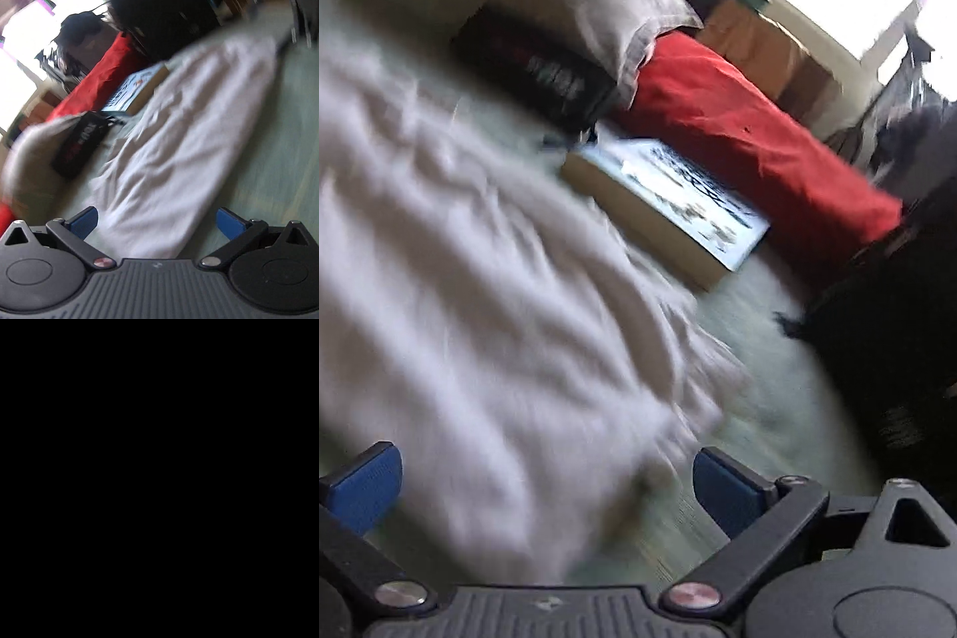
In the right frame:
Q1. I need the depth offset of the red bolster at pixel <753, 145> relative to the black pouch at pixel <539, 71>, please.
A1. about 7.0 inches

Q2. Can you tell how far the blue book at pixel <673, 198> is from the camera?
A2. about 19.5 inches

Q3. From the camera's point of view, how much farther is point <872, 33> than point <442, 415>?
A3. about 68.0 inches

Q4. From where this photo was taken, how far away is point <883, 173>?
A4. about 59.9 inches

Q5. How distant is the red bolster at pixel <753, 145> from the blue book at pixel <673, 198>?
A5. about 10.8 inches

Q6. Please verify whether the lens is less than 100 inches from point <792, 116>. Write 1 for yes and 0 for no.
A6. 1

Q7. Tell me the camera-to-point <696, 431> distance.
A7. about 11.1 inches

